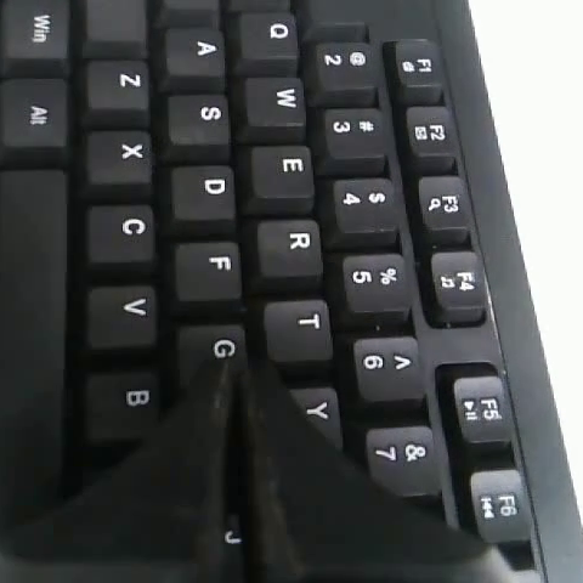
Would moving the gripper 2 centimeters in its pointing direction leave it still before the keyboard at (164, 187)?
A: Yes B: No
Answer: A
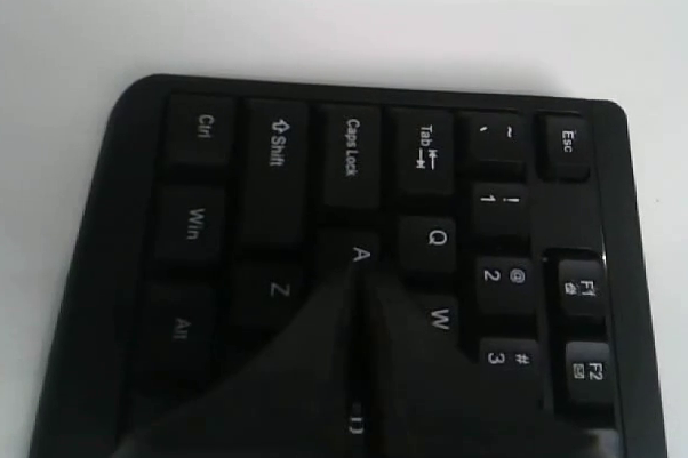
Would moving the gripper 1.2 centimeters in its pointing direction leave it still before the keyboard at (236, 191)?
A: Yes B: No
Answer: A
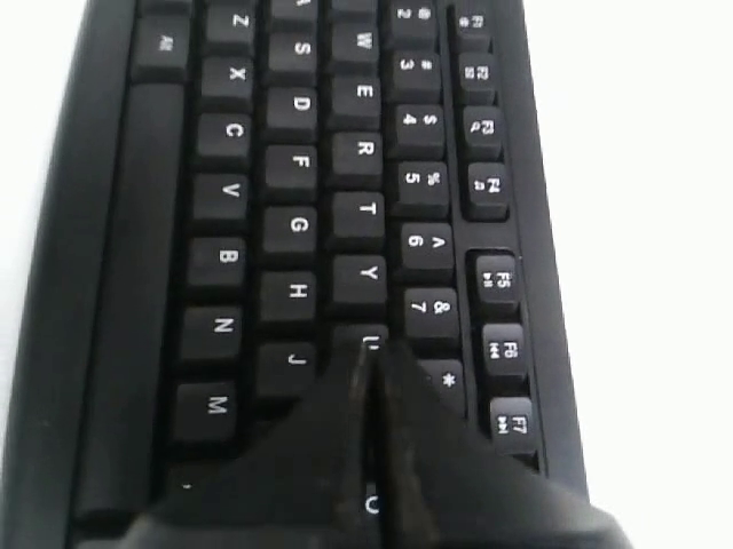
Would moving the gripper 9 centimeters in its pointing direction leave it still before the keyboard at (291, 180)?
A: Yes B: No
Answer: B
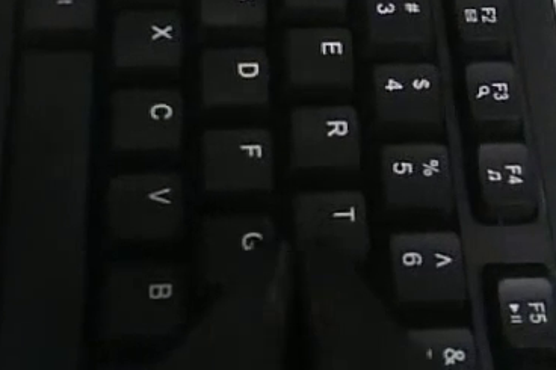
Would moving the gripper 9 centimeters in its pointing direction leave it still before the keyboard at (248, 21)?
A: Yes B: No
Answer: B
